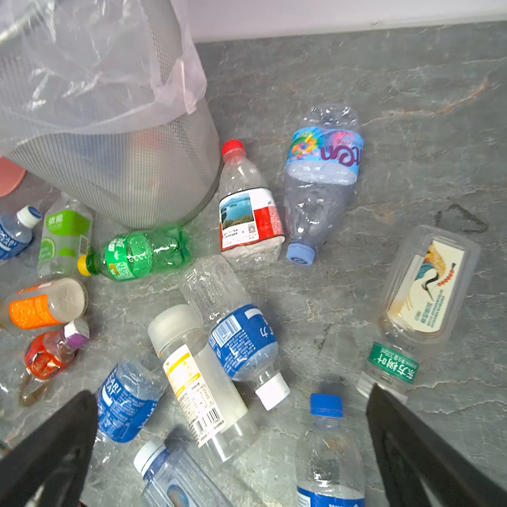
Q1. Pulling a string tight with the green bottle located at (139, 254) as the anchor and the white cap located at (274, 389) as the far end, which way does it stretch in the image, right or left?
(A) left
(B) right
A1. (B) right

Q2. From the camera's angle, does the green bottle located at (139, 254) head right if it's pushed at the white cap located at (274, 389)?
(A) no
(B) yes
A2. (B) yes

